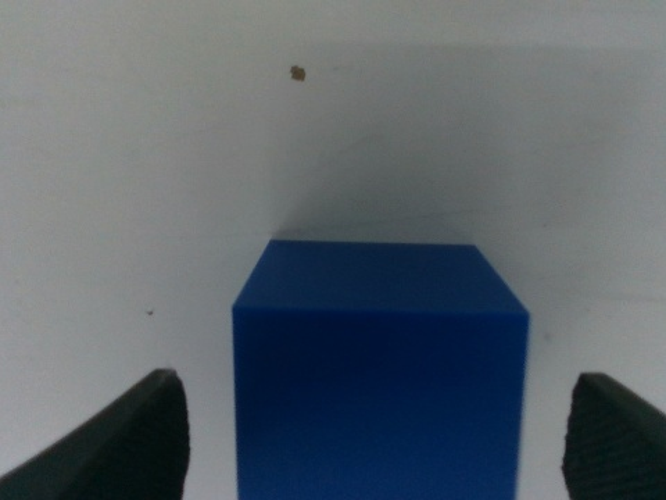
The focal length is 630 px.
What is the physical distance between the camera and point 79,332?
16.9cm

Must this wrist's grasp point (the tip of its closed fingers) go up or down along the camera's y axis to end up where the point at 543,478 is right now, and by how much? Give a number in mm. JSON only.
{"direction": "down", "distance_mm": 33}

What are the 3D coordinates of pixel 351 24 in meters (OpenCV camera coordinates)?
(0.004, -0.053, 0.146)

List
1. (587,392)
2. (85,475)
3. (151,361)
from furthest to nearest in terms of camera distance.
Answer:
1. (151,361)
2. (587,392)
3. (85,475)

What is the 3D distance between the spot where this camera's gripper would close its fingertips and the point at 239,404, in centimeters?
2.7

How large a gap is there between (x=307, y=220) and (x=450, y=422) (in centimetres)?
6.4

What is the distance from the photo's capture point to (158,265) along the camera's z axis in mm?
164

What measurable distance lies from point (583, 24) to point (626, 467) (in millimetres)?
99

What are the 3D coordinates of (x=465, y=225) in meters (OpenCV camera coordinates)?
(0.033, -0.006, 0.156)

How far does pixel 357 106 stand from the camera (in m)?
0.15

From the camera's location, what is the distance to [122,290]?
0.546 feet

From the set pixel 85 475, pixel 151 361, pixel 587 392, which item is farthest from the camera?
pixel 151 361

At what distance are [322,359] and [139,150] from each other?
3.02 inches

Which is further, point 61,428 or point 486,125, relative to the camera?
point 61,428

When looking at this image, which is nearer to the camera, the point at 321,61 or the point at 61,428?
the point at 321,61

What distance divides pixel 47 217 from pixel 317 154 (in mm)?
71

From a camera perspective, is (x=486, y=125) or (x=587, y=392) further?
(x=486, y=125)

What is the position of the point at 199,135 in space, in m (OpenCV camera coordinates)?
(-0.033, -0.028, 0.156)

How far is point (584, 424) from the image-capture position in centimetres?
10.8

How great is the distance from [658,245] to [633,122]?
3.1cm

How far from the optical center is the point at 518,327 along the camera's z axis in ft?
0.38

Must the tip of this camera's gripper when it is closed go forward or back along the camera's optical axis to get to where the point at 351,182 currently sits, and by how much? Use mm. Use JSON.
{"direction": "forward", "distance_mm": 36}

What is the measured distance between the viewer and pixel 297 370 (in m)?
0.12

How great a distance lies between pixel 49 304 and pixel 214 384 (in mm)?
48

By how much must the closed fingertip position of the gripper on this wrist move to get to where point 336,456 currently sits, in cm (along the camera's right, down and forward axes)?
(-0.8, 0.8, 0.2)

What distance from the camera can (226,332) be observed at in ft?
0.55

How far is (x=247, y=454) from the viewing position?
0.12 meters
